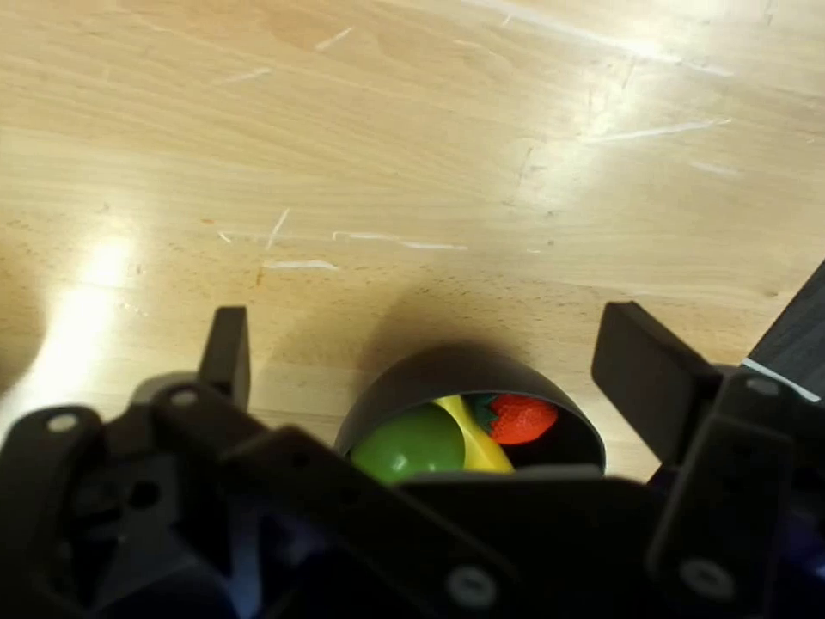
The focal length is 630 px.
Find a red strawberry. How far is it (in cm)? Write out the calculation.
Location: (524, 413)
Edges: (495, 419), (556, 419)
Span in pixels = 556 - 495 = 61 px
Actual span ≈ 3.9 cm
Depth = focal length · actual span / span in pixels = 630 · 3.9 / 61 = 40.3 cm
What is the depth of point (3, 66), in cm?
28.7
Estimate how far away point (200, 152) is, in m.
0.312
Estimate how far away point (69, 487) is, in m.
0.091
